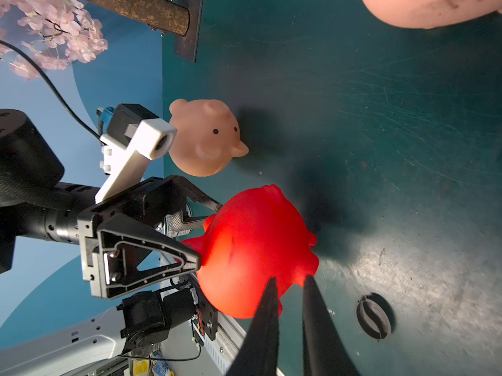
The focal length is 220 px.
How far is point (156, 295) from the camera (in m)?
0.47
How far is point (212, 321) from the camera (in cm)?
45.1
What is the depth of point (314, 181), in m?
0.27
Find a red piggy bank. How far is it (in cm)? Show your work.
Location: (253, 245)
Endpoints: (201, 287), (301, 217)
Span in the image = sqrt((301 - 201)^2 + (287 - 217)^2) = 122 px
Actual span: about 10.8 cm
Depth = focal length * actual span / span in the image = 220 * 10.8 / 122 = 19.5 cm
